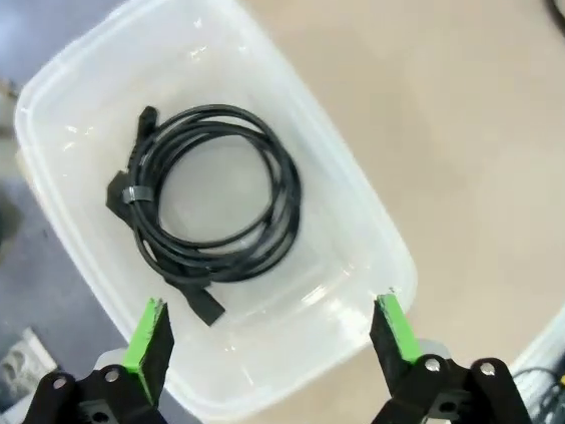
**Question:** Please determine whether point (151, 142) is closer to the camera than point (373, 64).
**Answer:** yes

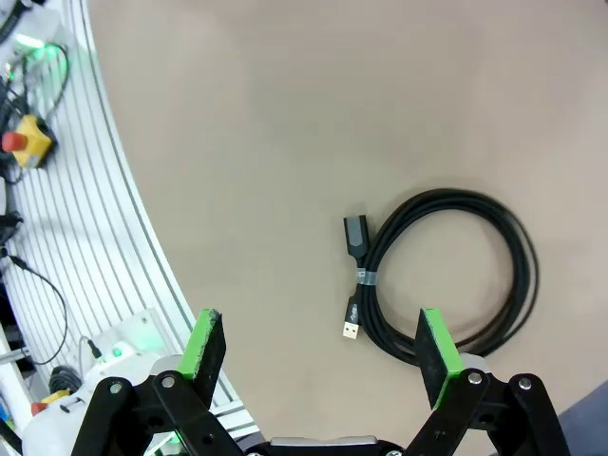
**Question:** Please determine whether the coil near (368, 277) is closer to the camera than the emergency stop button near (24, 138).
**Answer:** yes

